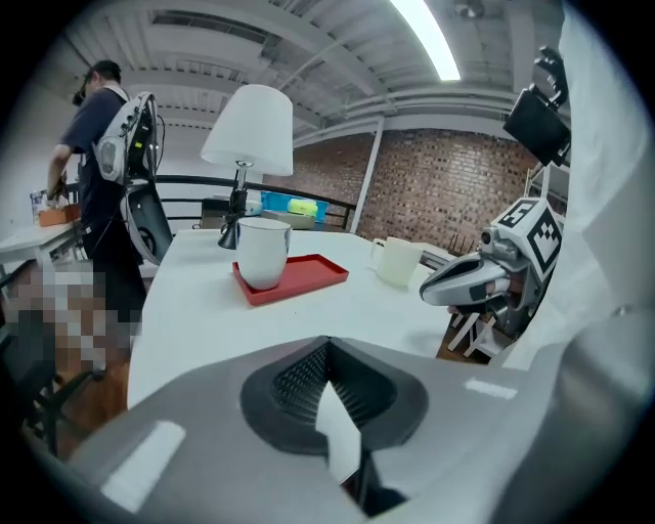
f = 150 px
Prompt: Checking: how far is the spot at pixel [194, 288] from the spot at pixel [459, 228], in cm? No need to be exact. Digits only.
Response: 233

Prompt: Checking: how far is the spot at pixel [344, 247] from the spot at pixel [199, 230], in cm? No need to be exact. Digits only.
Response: 49

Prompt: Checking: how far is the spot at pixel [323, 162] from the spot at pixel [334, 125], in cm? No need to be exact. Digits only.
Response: 91

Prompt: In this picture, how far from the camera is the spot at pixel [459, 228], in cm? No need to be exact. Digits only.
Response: 157

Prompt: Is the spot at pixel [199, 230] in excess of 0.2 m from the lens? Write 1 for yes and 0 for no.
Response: 1

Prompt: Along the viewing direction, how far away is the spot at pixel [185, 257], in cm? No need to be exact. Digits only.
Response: 24

